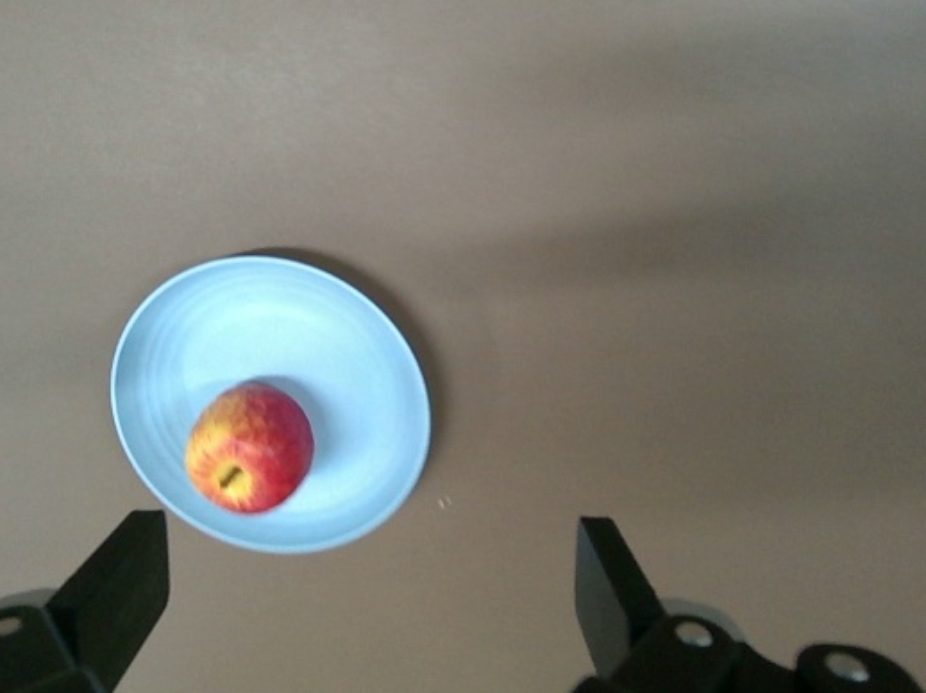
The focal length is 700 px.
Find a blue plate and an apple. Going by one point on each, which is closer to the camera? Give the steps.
Blue plate: pixel (349, 377), depth ~ 43.5 cm
Apple: pixel (251, 447), depth ~ 38.6 cm
Depths: 38.6 < 43.5
Closer to the camera: apple
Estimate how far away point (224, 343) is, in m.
0.437
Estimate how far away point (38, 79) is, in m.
0.403
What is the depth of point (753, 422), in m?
0.423
